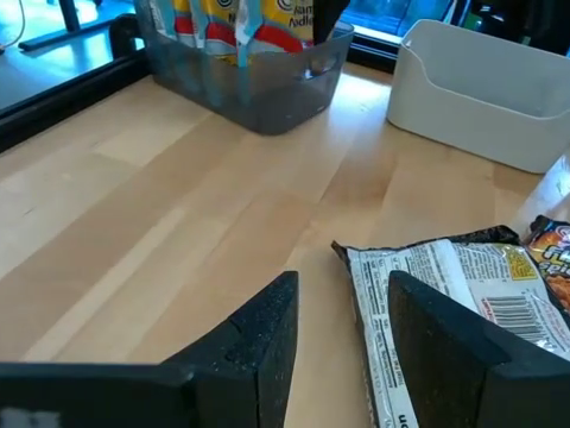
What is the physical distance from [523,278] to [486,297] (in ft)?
0.100

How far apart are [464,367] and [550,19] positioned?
0.551 metres

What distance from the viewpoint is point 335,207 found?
12.20 inches

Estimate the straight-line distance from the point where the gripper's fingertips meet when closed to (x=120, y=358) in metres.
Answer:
0.149

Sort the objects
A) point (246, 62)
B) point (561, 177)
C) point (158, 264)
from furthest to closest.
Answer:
1. point (561, 177)
2. point (246, 62)
3. point (158, 264)

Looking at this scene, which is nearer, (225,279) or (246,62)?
(225,279)

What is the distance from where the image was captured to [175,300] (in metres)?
0.232

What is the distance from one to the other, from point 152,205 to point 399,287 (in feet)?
0.774

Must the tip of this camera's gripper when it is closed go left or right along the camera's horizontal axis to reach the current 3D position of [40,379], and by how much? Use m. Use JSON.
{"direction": "left", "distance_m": 0.039}

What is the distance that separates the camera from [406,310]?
87 millimetres

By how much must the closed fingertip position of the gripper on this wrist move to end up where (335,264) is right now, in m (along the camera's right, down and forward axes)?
(0.019, 0.015, 0.157)

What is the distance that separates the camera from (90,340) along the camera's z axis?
20.9cm

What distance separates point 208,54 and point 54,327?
0.262 metres

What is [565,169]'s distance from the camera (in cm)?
39.4

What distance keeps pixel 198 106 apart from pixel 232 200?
151mm

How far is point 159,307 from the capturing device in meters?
0.228

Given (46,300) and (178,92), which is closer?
(46,300)

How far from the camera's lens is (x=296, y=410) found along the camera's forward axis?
191mm

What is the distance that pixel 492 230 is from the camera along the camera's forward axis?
0.253m

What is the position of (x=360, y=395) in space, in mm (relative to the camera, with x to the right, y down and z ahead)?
(40, 96, 200)

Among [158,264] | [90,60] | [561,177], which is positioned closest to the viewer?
[158,264]

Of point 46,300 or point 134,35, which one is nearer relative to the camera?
point 46,300

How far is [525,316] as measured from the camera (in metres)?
0.200

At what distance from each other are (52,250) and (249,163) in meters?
0.163

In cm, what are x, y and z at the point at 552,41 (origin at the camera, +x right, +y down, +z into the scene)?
(57.8, -37.4, 79.5)

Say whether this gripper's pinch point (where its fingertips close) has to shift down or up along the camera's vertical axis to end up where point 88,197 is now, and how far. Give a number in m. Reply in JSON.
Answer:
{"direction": "up", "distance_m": 0.032}

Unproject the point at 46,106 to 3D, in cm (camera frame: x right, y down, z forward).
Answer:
(-20.5, -9.3, 34.2)
